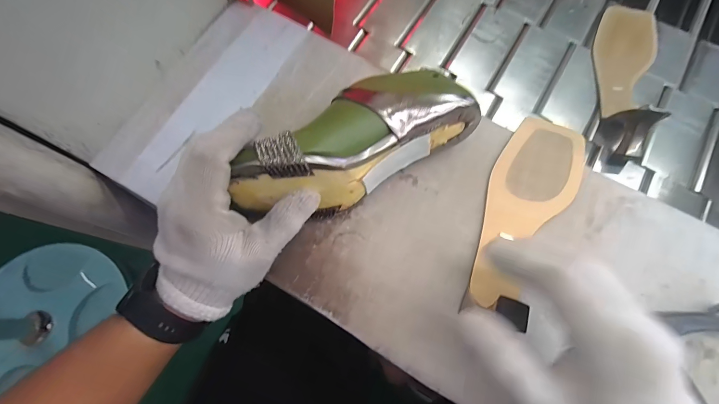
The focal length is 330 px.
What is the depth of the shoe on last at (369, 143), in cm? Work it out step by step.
Edges: (239, 209), (456, 81)
Actual size ≈ 22.1 cm
Size in pixels = √((456 - 239)² + (209 - 81)²) = 252 px
Distance = focal length × actual size / size in pixels = 330 × 22.1 / 252 = 28.9 cm
